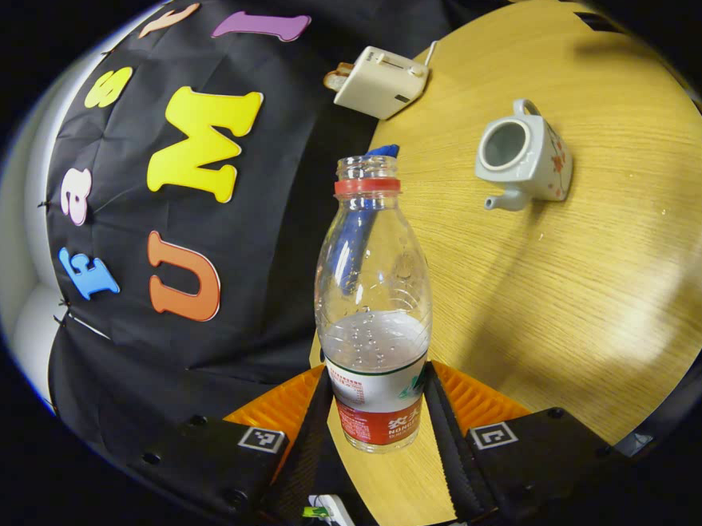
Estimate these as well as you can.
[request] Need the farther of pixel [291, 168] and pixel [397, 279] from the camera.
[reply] pixel [291, 168]
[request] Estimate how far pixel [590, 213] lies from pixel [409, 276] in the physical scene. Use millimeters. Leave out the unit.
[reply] 148
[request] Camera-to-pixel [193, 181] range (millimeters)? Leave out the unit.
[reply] 500
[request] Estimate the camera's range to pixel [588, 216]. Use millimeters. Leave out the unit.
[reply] 116
